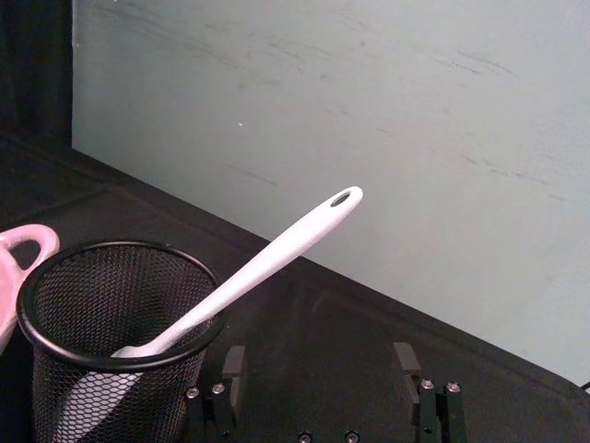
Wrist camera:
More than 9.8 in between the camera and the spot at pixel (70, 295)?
nope
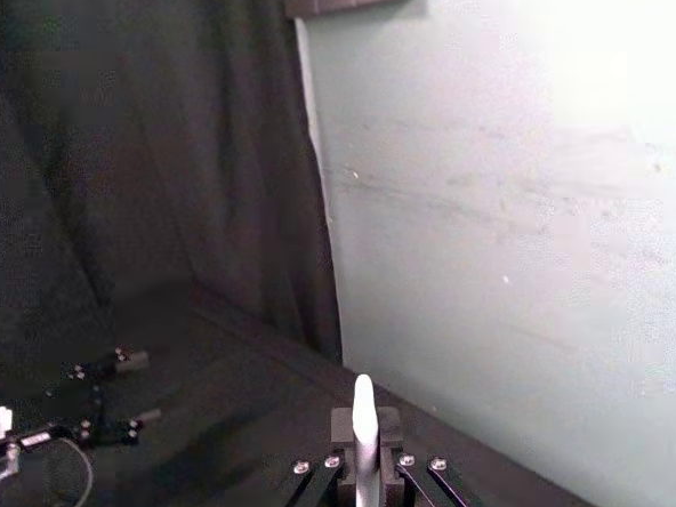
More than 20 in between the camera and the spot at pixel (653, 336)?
yep
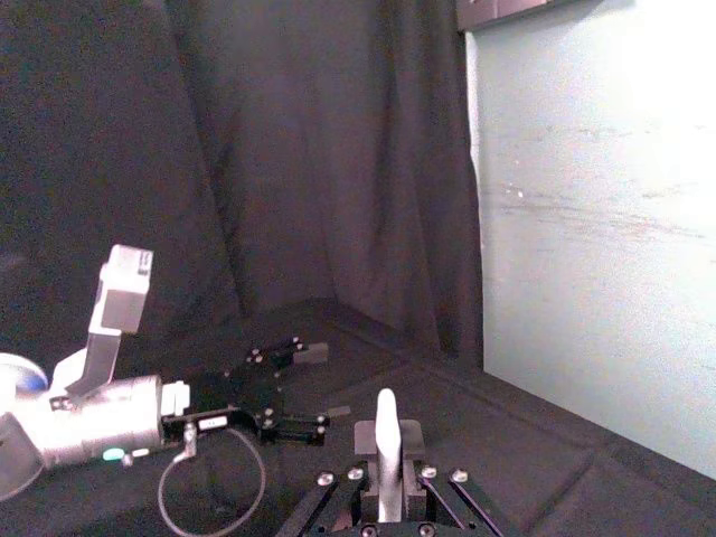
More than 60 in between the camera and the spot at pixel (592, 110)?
nope
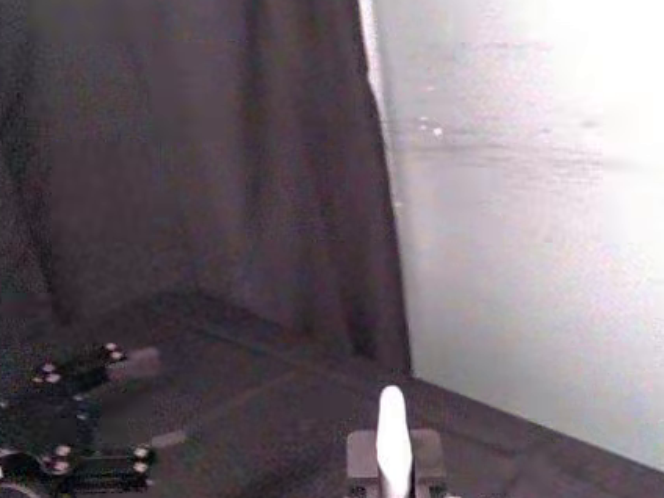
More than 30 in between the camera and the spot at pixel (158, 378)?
nope
